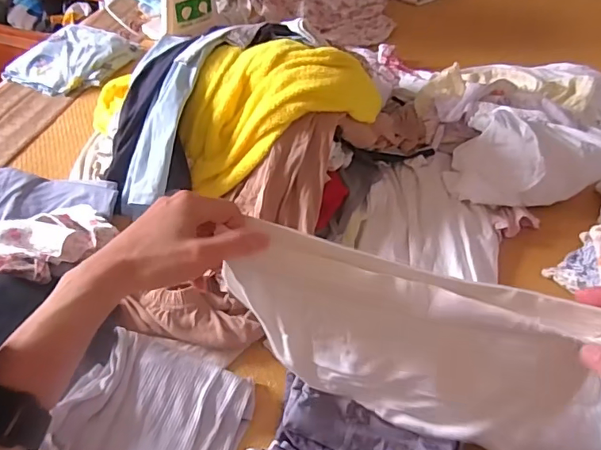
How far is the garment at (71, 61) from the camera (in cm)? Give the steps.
Edge pixels: (1, 77), (142, 50)
Physical size ~ 32.3 cm
Size in the image = sqrt((142 - 1)**2 + (77 - 50)**2) = 144 px
Focal length ~ 490 px
Distance from the camera = focal length * physical size / size in the image = 490 * 32.3 / 144 = 109.9 cm
